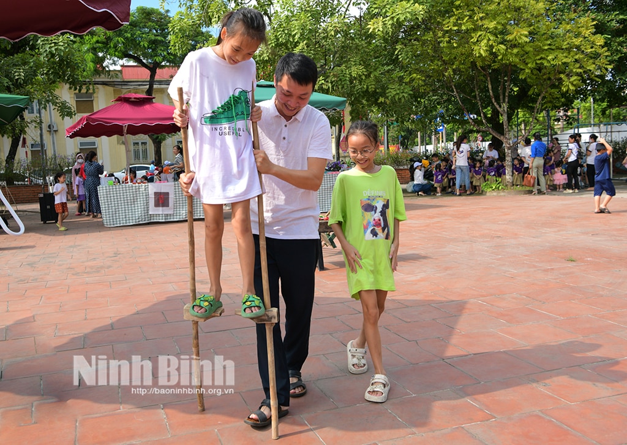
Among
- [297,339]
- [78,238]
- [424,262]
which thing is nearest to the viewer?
[297,339]

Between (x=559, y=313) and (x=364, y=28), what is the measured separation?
41.7 feet

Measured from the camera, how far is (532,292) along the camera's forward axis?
5.58 meters

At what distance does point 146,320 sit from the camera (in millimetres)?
5066

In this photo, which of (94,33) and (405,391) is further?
(94,33)

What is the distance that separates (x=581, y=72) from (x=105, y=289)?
15265 mm

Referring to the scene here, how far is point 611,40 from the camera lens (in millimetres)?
19734

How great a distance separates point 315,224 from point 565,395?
1.71 metres

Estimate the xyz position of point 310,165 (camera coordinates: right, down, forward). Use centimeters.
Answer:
(-2, -30, 300)

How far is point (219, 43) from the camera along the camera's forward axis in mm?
2945

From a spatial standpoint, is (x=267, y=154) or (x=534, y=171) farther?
(x=534, y=171)

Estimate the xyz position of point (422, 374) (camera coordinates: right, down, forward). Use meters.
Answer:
(0.68, 0.95, 3.65)

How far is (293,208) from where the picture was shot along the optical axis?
309 cm

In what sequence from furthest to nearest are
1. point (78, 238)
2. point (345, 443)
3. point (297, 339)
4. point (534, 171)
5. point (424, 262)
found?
point (534, 171)
point (78, 238)
point (424, 262)
point (297, 339)
point (345, 443)

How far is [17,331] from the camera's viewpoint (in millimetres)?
4848

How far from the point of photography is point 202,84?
289cm

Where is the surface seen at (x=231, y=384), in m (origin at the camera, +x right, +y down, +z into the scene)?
(-0.51, 1.00, 3.60)

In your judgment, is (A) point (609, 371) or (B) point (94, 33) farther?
(B) point (94, 33)

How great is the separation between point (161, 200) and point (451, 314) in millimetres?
9677

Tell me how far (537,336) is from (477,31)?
14.0 metres

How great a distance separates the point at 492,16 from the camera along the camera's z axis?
645 inches

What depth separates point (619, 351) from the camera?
12.9 ft

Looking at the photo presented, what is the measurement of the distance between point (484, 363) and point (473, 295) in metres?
1.80
